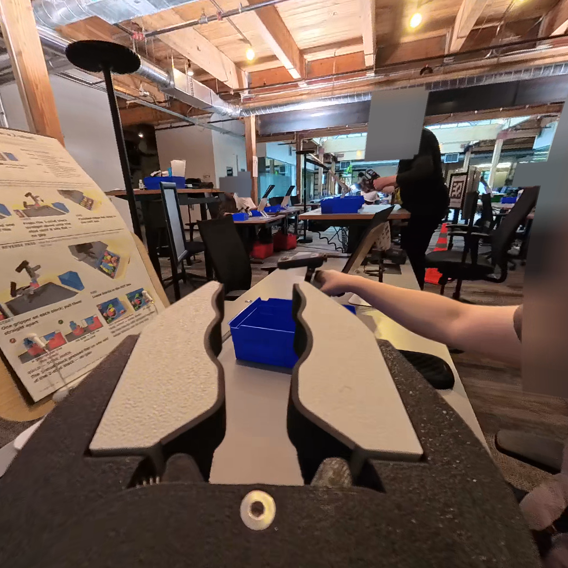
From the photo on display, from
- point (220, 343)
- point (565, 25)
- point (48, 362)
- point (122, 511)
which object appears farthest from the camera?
point (565, 25)

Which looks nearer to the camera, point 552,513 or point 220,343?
point 220,343

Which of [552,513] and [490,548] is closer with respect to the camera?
[490,548]

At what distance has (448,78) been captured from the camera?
523.3 centimetres

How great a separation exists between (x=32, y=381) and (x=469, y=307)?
74.6cm

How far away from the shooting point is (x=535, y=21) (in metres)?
5.08

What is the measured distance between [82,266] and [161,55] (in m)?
6.20

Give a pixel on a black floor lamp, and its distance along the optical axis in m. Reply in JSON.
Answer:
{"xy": [116, 134], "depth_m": 1.895}

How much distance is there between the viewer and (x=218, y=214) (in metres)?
3.50

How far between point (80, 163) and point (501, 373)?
6.12 m

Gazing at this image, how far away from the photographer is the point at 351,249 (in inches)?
88.84

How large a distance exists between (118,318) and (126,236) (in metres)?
0.17

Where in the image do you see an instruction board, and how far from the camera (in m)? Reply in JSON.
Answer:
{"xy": [23, 256], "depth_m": 0.389}

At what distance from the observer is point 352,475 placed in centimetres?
6.4

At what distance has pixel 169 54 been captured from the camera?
5.12 meters

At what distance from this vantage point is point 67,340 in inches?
15.98

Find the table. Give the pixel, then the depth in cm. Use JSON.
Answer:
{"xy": [252, 420], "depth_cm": 52.8}

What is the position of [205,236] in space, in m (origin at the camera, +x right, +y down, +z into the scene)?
(-0.441, -0.253, 1.614)

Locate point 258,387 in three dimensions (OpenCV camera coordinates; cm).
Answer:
(-5.8, 22.7, 62.0)

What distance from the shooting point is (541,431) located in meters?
1.50
